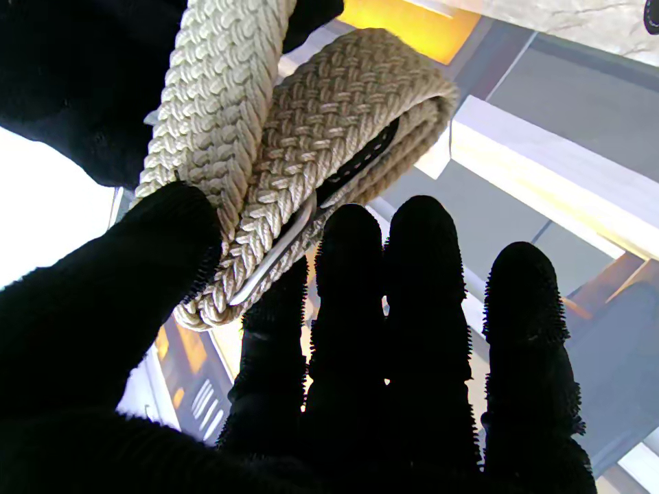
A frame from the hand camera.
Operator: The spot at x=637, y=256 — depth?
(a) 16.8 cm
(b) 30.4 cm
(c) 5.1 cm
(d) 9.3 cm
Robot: (b)
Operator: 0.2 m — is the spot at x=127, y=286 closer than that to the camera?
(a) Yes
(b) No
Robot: (a)
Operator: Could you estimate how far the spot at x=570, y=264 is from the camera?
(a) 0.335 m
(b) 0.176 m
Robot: (a)
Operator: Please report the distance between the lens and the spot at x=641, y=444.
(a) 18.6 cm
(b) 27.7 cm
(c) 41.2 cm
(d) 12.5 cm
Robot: (b)
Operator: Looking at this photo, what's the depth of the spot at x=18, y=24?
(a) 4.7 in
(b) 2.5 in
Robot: (a)
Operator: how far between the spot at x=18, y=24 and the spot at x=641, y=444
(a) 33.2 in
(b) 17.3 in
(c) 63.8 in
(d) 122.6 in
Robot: (b)
